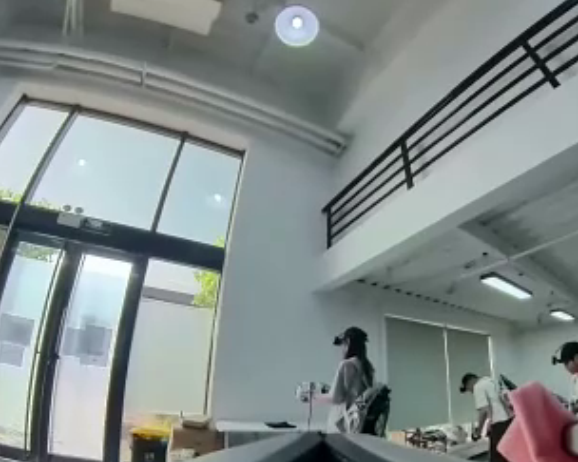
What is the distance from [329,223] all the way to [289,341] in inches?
67.97

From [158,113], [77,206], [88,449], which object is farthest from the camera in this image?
[158,113]

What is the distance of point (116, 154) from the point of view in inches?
144.09

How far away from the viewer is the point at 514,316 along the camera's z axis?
4.772 m

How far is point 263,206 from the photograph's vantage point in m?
3.871

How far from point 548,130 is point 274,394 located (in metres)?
3.341

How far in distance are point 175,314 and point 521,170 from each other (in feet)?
11.198

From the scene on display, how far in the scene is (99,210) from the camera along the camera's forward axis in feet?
10.610

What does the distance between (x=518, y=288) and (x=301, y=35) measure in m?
3.976

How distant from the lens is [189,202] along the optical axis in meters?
3.746

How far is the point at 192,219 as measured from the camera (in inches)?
144.00

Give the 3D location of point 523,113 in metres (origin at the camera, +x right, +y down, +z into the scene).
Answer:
(1.577, -0.904, 1.629)

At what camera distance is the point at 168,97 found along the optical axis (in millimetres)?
3886

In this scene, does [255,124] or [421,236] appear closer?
[421,236]

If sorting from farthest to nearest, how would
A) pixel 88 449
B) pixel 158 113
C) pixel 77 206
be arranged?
pixel 158 113
pixel 77 206
pixel 88 449

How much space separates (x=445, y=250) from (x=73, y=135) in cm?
487.5

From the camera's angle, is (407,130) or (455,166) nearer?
(455,166)

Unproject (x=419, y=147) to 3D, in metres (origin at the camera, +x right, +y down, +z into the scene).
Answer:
(1.325, -0.913, 2.851)

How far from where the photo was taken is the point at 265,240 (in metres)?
3.638

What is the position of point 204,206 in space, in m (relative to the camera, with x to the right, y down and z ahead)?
(-1.107, -0.341, 3.810)

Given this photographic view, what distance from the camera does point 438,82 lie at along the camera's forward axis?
2815mm

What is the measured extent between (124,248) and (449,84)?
3.890m

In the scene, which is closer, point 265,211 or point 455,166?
point 455,166
